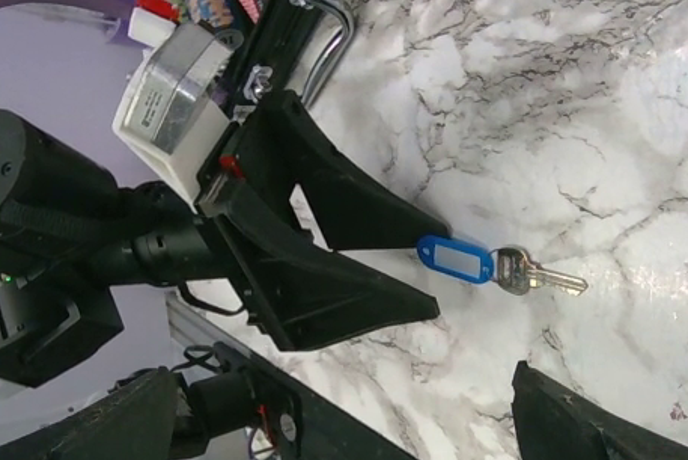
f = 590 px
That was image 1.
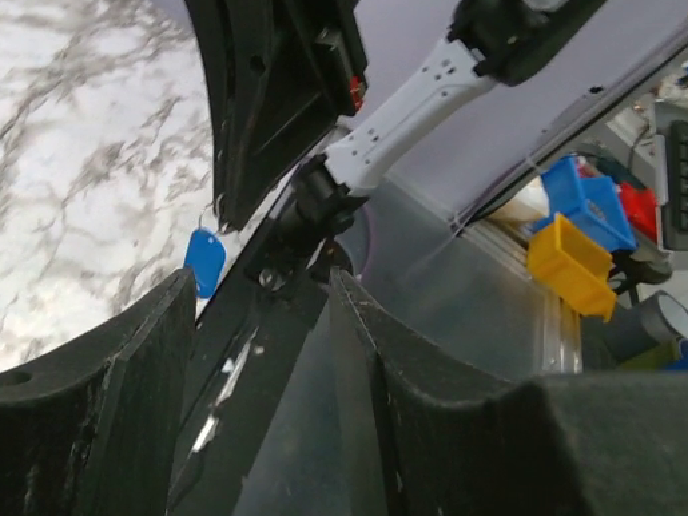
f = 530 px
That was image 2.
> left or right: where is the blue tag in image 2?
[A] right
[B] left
[B]
